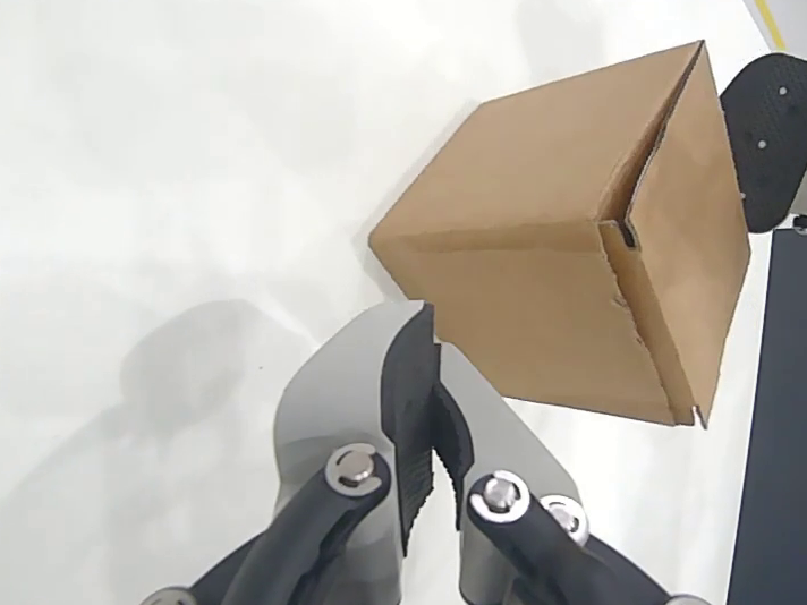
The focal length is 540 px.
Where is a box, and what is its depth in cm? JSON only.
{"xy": [574, 236], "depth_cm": 12.2}
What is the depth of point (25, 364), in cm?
10.9
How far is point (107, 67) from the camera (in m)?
0.115
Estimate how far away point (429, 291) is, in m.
0.171
